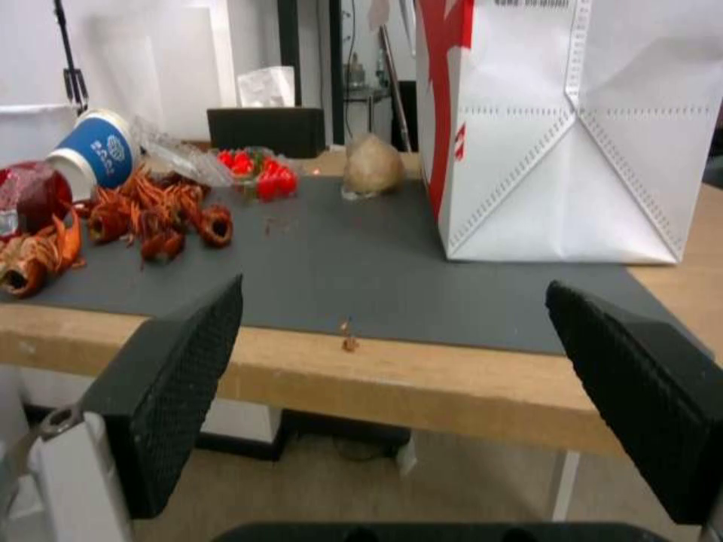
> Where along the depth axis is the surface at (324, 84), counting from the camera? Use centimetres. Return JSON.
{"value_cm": 135.8}
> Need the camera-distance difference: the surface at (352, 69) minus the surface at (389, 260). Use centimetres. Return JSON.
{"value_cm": 161.4}
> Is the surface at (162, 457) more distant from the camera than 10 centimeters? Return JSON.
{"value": false}
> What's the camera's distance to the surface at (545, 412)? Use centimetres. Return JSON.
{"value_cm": 18.1}
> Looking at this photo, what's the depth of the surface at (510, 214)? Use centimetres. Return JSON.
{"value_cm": 30.7}
